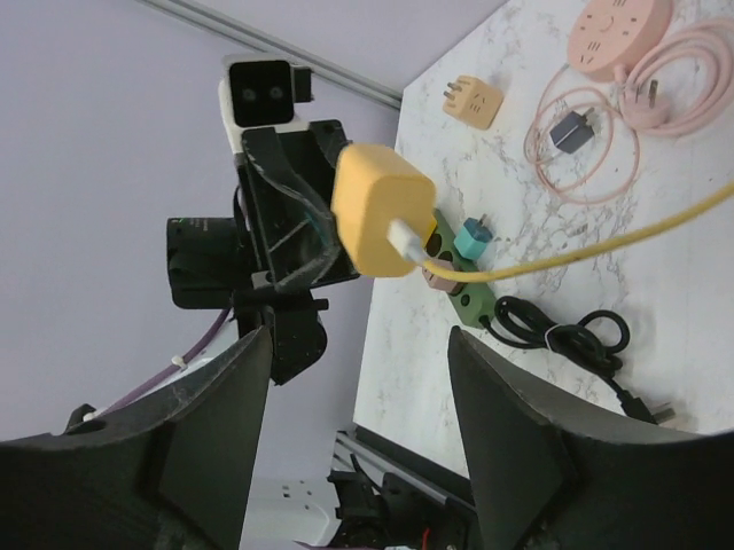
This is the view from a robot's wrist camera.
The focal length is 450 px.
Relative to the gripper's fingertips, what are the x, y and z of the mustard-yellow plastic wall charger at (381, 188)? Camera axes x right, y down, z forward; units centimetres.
(0.8, -5.1, 0.6)
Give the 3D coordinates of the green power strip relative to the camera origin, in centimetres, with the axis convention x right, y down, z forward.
(14.1, 3.2, 57.2)
